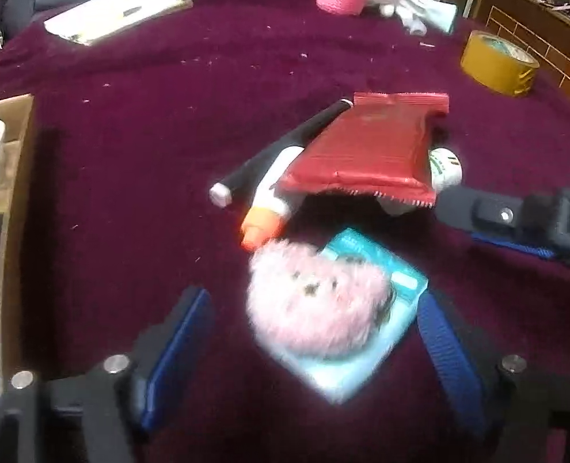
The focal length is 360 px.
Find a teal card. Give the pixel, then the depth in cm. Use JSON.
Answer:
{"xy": [405, 306], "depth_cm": 15.9}

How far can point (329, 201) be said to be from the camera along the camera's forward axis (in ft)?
0.74

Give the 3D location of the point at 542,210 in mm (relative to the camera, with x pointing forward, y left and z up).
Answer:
(99, -88, 5)

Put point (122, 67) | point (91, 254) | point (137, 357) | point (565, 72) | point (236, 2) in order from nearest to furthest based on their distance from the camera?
point (137, 357) → point (91, 254) → point (122, 67) → point (236, 2) → point (565, 72)

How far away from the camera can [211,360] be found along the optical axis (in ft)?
0.51

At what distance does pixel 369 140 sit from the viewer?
193mm

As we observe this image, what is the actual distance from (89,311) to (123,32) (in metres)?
0.39

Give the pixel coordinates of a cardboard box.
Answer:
(18, 132)

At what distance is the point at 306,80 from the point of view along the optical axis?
322 mm

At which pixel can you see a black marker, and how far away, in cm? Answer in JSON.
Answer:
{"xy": [263, 162], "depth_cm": 22.0}

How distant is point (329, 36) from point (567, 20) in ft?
3.05

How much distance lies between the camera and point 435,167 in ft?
0.69

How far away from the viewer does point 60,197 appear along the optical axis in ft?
0.68

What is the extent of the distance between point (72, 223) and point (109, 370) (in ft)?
0.51

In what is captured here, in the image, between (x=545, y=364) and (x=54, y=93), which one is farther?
(x=54, y=93)

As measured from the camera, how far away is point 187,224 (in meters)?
0.20

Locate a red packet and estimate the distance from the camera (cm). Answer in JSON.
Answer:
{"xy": [369, 155], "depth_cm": 18.1}

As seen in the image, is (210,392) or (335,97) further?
(335,97)

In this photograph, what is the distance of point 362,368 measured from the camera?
144mm

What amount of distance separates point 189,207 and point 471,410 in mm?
186

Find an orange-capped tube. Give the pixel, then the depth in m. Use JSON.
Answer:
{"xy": [265, 224], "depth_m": 0.188}

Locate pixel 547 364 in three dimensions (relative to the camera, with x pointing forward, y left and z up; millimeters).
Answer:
(156, -151, -84)
